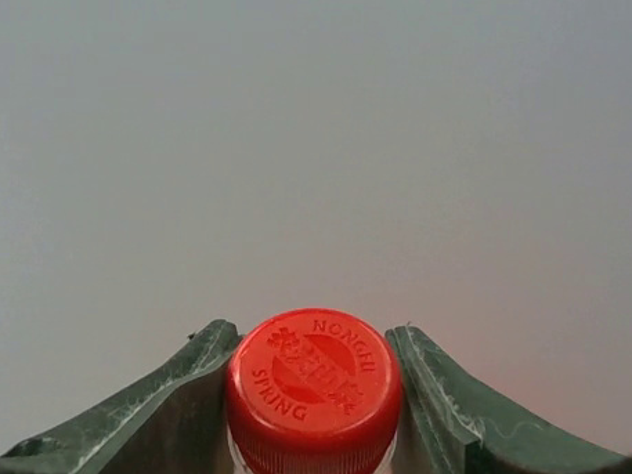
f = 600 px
Pixel 494,169 appears at a camera distance of 49 centimeters.
The segment joining pixel 273,69 and pixel 197,22 has a length of 7 centimeters.
Measured point to point, pixel 491,196 and pixel 494,169 are 2 centimeters apart.
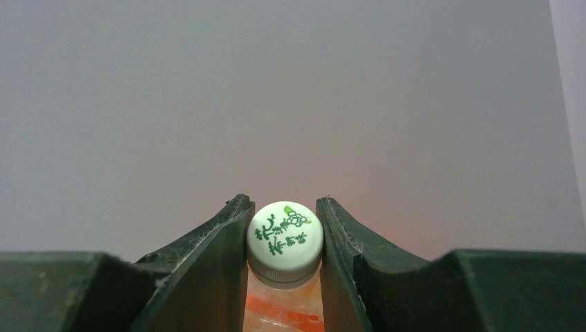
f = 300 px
Pixel 423,138 appears at a camera distance of 46 centimeters.
The segment joining pixel 59,92 and pixel 125,54 has a length of 10 centimeters.
Measured point to point, pixel 291,280 and pixel 150,41 are 38 centimeters apart.
